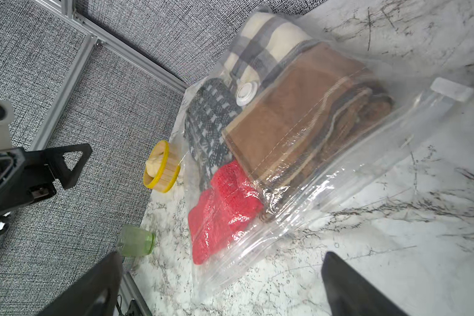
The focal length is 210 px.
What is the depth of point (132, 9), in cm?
67.0
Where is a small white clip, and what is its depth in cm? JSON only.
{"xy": [451, 89], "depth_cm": 22.0}
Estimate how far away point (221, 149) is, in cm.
39.6
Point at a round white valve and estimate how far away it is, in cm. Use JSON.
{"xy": [246, 93], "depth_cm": 41.8}
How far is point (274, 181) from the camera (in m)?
0.297
